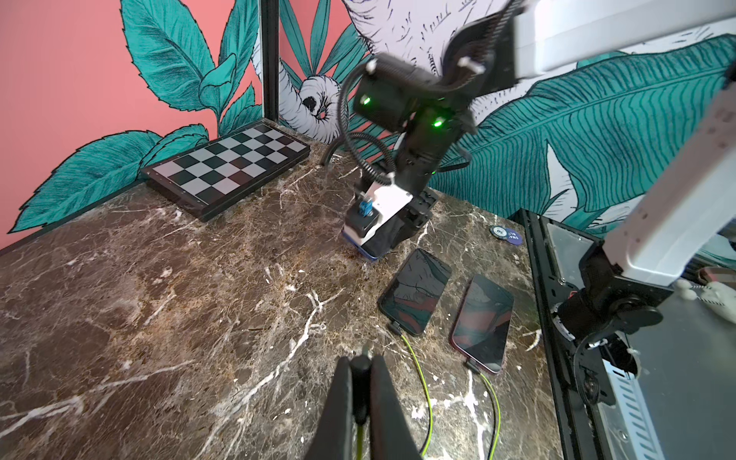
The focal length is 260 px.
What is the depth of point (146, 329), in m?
0.297
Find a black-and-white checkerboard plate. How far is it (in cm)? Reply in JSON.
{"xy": [211, 176], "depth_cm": 45.4}
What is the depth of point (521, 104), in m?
0.539
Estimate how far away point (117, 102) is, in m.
0.412
